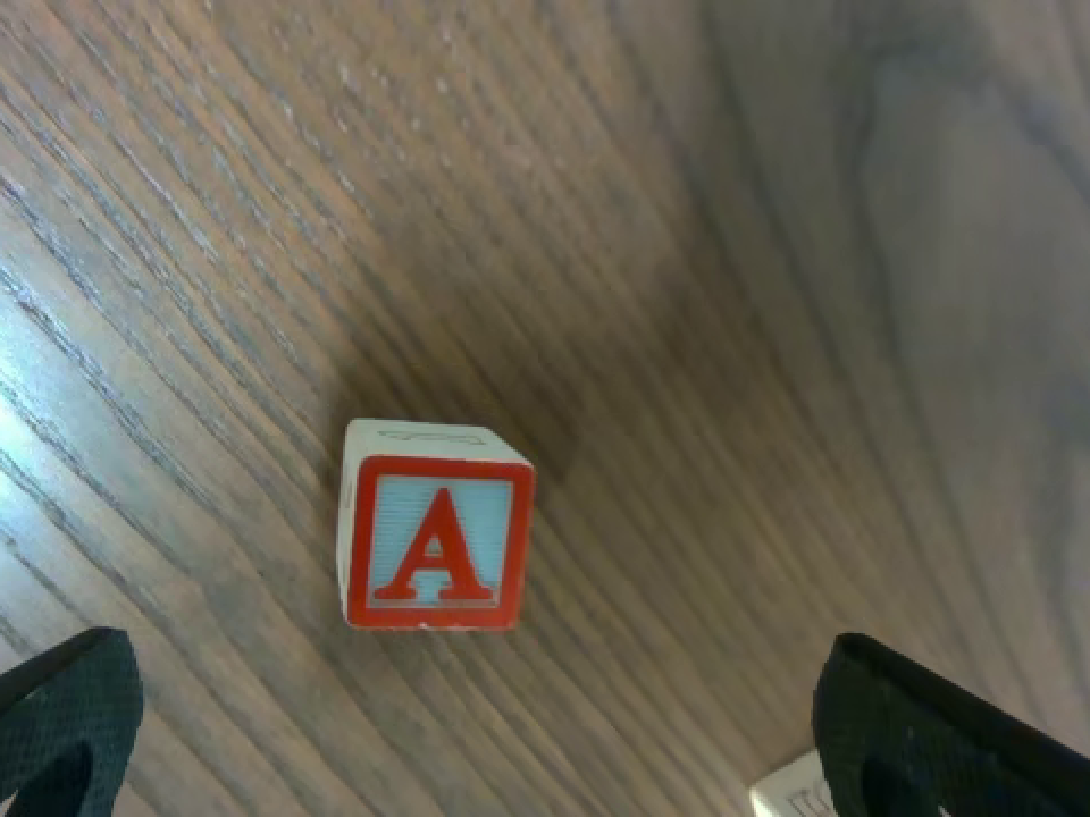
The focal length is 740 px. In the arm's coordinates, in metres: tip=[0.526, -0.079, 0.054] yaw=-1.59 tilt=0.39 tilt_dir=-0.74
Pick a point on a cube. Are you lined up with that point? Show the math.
Cube: at (437, 489)
Where the gripper would land: (419, 583)
Gap right in the picture ≈ 0.003 m
Gap up in the picture ≈ 0.016 m
Picture right, in the arm's axes = (cos(yaw), sin(yaw)) = (cos(-1.59), sin(-1.59)) = (-0.019, -1.000)
Picture up, in the arm's axes = (-sin(yaw), cos(yaw)) = (1.000, -0.019)
Move = gap right × picture right + gap up × picture up = 0.003 × (-0.019, -1.000) + 0.016 × (1.000, -0.019) = (0.016, -0.003) m
Target = tip + move = (0.526, -0.079) + (0.016, -0.003) = (0.542, -0.082) m
Distance to move = √(0.016² + (-0.003)²) = 0.016 m
Lined up (within 0.02 m)? 0.016 < 0.02, so yes
